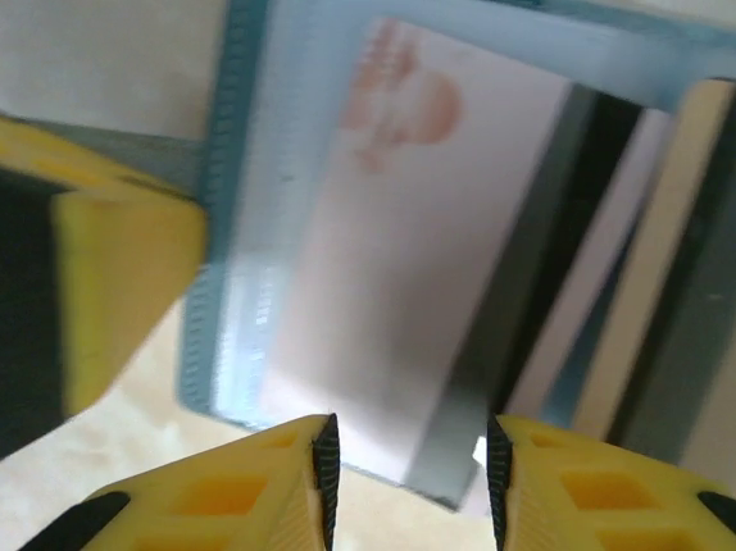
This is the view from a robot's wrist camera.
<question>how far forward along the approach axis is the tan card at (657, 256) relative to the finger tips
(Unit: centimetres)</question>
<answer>Depth-wise, along the approach, the tan card at (657, 256) lies in front of the fingers by 0.5 cm.</answer>
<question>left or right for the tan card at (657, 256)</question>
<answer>For alignment with the tan card at (657, 256), the direction of travel is right.</answer>
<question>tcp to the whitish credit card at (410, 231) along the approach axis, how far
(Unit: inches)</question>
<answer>Along where the gripper points, the separation between its tips and the whitish credit card at (410, 231) is 0.8 in.</answer>
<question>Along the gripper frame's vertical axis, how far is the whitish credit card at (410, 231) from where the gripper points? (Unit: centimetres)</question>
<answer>The up/down move of the end effector in its own frame that lines it up with the whitish credit card at (410, 231) is 3.3 cm up.</answer>
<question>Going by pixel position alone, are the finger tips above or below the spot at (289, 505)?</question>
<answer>In the picture, the finger tips are above the spot at (289, 505).</answer>
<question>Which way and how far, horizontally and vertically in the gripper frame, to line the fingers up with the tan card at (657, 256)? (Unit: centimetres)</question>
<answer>In the end effector's frame, pointing the fingers straight at the tan card at (657, 256) calls for a shift of 4.0 cm right and 3.5 cm up.</answer>
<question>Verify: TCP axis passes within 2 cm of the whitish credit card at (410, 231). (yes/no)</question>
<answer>no</answer>
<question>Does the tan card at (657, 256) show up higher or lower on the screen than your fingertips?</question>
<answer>In the image, the tan card at (657, 256) appears higher than the fingertips.</answer>
